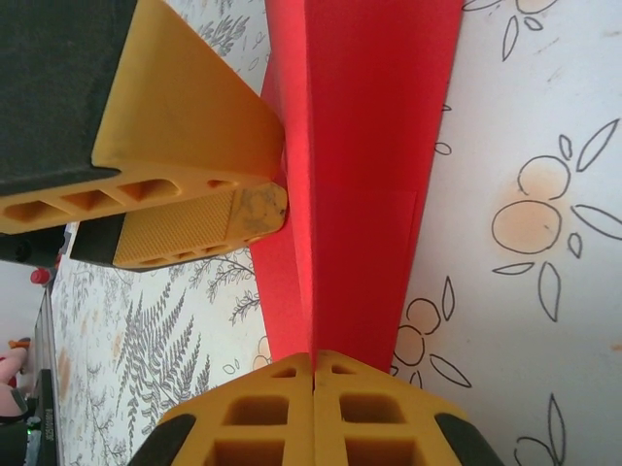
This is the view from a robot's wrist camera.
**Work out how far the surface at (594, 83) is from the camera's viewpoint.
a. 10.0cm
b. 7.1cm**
b

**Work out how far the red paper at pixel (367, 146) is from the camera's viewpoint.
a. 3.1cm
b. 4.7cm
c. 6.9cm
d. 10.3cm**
d

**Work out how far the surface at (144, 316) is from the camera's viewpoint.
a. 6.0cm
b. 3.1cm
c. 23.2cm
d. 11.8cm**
c

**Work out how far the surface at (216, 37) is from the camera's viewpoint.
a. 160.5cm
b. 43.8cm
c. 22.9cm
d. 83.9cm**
c

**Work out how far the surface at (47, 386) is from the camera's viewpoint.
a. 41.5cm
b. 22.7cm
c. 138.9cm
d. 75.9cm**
a

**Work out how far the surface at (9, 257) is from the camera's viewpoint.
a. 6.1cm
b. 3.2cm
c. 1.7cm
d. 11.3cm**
d

